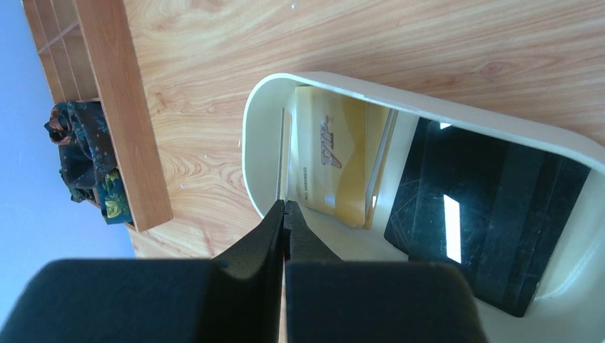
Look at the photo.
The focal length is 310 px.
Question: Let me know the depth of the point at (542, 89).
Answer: Roughly 13 cm.

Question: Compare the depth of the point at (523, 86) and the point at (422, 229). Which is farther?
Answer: The point at (422, 229).

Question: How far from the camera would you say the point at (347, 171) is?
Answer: Roughly 19 cm.

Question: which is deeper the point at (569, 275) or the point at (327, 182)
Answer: The point at (327, 182).

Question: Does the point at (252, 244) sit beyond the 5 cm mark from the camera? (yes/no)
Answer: Yes.

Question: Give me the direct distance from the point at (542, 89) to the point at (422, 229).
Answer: Roughly 9 cm.

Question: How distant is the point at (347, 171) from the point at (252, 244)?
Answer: Roughly 12 cm.

